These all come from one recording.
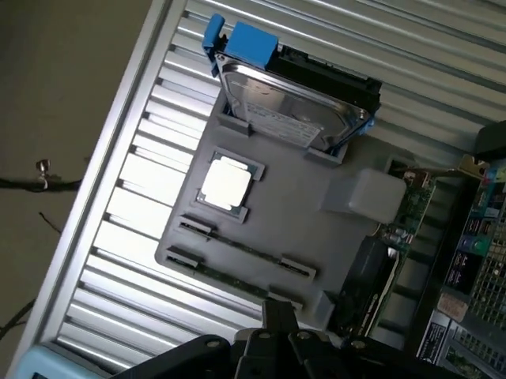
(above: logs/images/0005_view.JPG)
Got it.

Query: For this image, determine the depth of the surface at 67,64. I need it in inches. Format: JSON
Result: {"result_in": 49}
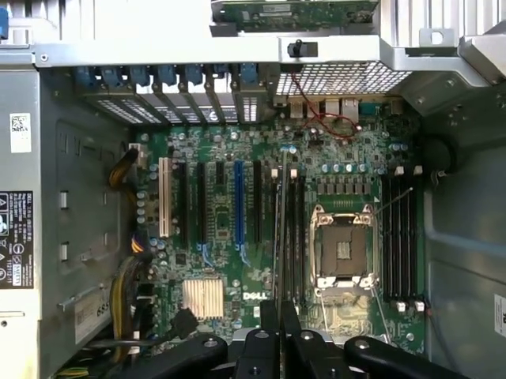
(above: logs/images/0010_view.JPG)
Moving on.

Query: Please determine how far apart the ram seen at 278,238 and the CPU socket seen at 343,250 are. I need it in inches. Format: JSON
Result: {"result_in": 3}
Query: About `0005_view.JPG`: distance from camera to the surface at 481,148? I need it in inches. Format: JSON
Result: {"result_in": 12}
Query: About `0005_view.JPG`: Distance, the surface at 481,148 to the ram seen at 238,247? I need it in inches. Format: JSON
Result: {"result_in": 10}
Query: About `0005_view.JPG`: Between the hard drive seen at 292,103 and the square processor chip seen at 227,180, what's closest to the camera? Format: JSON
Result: {"result": "hard drive"}
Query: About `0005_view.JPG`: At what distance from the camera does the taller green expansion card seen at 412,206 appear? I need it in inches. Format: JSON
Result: {"result_in": 10}
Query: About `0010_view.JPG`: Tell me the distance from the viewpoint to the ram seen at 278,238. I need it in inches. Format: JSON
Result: {"result_in": 14}
